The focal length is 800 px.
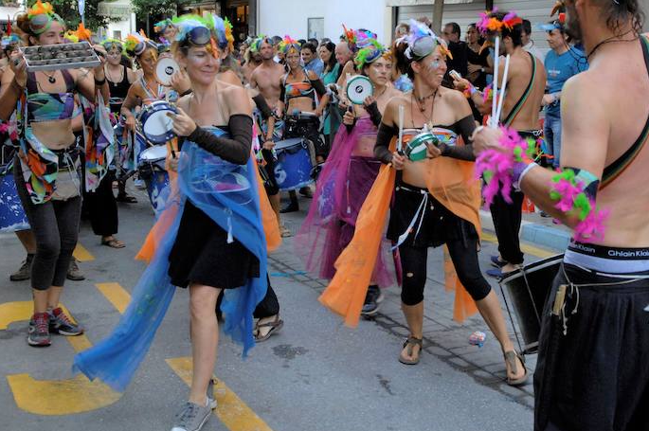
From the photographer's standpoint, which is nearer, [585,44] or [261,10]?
[585,44]

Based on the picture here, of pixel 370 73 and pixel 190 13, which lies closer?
pixel 190 13

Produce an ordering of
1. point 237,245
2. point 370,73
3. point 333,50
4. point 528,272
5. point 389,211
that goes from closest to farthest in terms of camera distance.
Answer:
1. point 528,272
2. point 237,245
3. point 389,211
4. point 370,73
5. point 333,50

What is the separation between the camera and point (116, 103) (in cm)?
882

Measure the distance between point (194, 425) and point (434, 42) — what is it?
7.87 feet

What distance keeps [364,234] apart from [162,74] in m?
1.47

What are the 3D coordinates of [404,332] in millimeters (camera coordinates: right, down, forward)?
(512, 754, 5121)

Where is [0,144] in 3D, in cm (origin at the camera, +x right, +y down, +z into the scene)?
(-263, -58, 660)

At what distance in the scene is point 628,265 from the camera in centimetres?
229

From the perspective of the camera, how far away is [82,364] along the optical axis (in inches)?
152

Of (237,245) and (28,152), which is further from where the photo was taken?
(28,152)

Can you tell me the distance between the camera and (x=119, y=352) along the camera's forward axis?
12.9ft

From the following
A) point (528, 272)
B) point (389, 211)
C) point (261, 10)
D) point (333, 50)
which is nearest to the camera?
point (528, 272)

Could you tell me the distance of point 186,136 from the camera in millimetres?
3557

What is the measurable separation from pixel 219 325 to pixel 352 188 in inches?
55.2

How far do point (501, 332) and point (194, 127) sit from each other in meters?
1.95

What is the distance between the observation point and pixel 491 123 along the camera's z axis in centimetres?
240

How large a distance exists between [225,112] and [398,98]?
115 centimetres

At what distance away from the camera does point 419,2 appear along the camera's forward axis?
15.9m

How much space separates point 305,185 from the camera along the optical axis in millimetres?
8444

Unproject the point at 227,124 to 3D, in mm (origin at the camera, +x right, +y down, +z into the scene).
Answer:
(-467, -441, 3873)

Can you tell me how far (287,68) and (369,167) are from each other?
3.62 m

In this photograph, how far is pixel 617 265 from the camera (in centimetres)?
229
